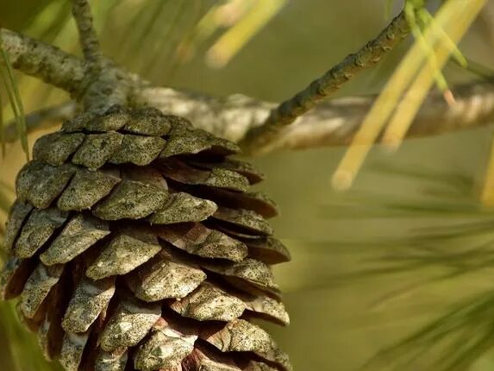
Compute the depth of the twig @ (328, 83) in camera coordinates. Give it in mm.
Around 292 mm.
